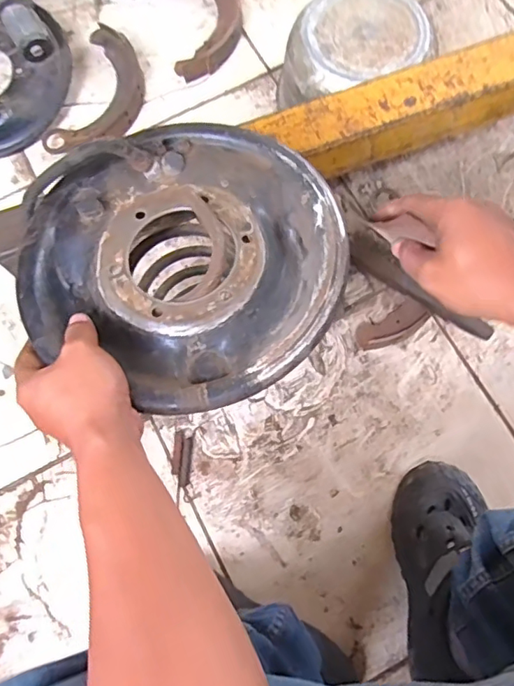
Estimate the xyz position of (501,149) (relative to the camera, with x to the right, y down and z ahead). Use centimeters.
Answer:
(36.5, -28.9, 82.3)

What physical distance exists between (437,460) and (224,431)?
27.4 cm

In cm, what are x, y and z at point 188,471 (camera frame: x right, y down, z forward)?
(-8.7, 16.5, 70.7)

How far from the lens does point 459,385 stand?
0.729m

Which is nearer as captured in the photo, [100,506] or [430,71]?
[100,506]

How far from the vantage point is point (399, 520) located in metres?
0.644

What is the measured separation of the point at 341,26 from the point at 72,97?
1.393 ft

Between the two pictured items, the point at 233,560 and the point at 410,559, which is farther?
the point at 233,560

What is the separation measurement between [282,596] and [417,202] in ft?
1.597

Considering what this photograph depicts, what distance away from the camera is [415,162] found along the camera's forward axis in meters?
0.816

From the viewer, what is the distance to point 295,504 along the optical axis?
2.265 feet

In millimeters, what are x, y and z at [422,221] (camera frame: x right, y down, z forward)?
(117, -86, 389)

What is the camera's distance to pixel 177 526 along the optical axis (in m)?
0.333

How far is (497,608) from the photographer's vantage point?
1.585 feet

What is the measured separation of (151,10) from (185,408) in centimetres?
78.4

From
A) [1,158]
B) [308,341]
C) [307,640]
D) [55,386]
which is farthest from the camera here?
[1,158]

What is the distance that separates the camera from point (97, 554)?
0.310 meters

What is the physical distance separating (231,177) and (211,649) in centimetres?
37.1

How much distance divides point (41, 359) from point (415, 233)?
29.7cm

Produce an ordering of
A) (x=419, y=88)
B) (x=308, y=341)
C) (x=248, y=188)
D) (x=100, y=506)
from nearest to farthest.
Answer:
(x=100, y=506)
(x=308, y=341)
(x=248, y=188)
(x=419, y=88)

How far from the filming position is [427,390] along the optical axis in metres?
0.726

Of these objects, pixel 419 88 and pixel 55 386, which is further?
pixel 419 88

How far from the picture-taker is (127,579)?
0.285 metres
